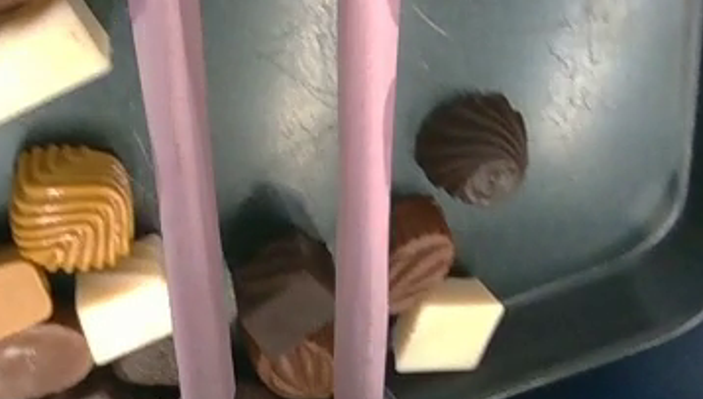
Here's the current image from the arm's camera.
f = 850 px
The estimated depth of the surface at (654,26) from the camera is twenty-three centimetres.
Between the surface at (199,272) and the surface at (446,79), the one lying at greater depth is the surface at (446,79).
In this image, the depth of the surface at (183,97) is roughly nine centimetres.
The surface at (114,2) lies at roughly eighteen centimetres from the camera.
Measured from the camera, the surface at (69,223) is nineteen centimetres away.
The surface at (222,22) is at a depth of nineteen centimetres.
